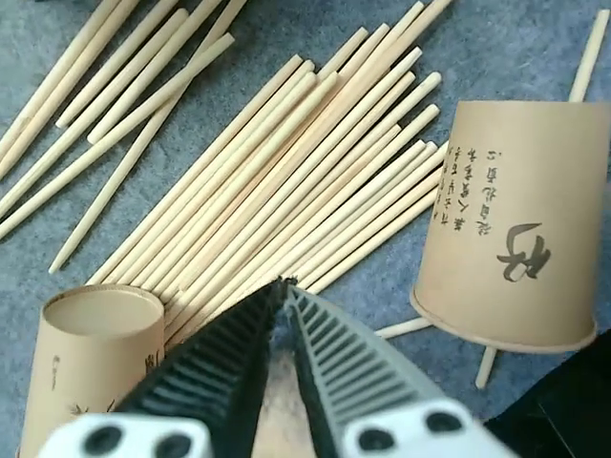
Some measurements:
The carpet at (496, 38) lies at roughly 19 cm from the camera.
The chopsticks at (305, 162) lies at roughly 21 cm from the camera.
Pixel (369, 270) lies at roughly 22 cm from the camera.
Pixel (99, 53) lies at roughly 20 cm from the camera.
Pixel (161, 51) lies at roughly 20 cm from the camera.
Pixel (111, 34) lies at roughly 20 cm from the camera.
